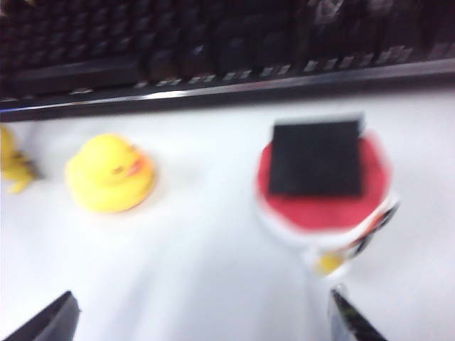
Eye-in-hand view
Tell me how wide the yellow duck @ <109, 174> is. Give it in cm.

4.3 cm, roughly.

